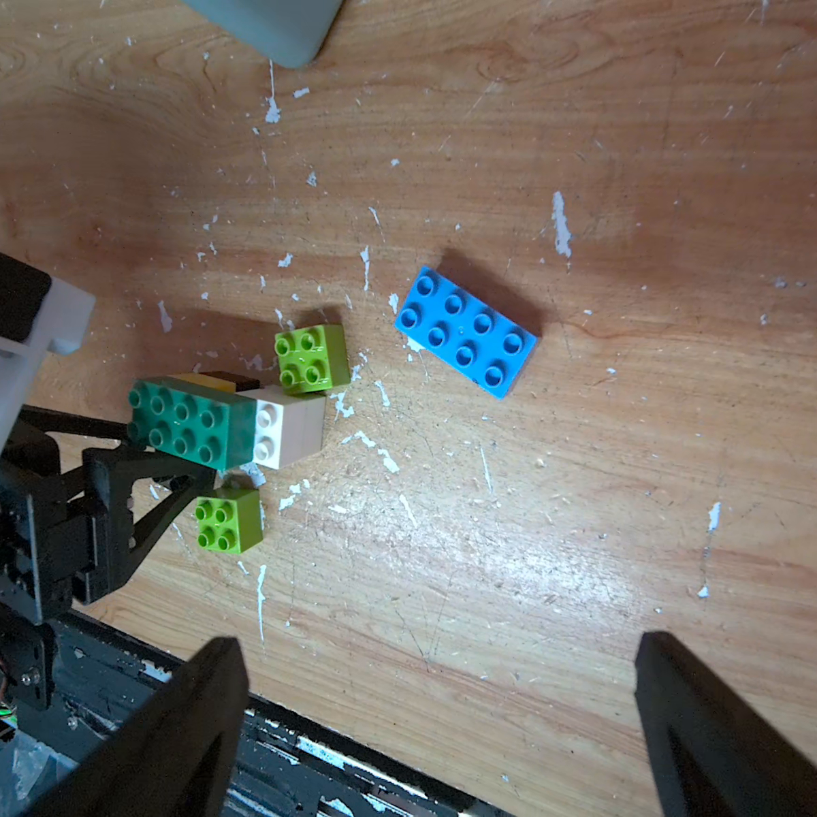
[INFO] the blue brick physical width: 3 cm.
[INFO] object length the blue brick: 6 cm.
